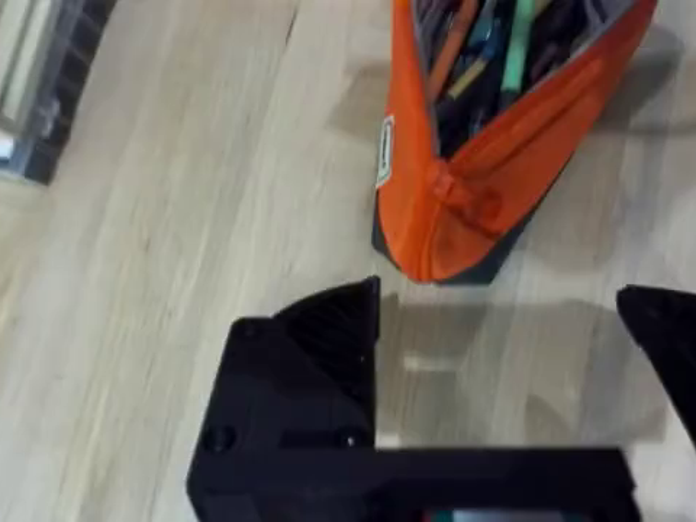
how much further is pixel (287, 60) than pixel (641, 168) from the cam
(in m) 0.058 metres.
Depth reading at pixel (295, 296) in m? 0.333 metres.
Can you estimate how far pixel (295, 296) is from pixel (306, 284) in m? 0.010 metres.
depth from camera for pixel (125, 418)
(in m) 0.338 metres.
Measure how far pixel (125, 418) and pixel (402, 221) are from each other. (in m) 0.217 metres.
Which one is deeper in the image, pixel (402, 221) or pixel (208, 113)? Pixel (208, 113).
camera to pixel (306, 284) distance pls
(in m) 0.333 metres.
